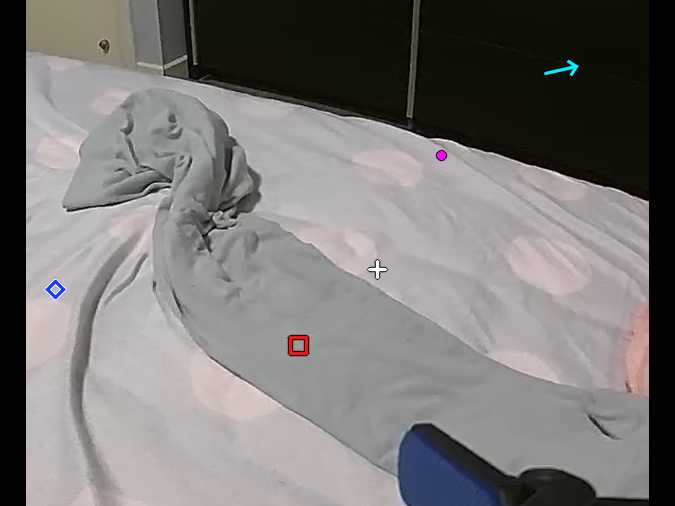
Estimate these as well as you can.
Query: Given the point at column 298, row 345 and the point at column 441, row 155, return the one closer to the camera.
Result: The point at column 298, row 345.
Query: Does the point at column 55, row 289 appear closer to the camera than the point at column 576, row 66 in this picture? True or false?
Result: True.
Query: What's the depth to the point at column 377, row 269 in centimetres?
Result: 53.1 cm.
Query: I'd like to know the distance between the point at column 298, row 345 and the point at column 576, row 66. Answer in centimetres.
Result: 124.5 cm.
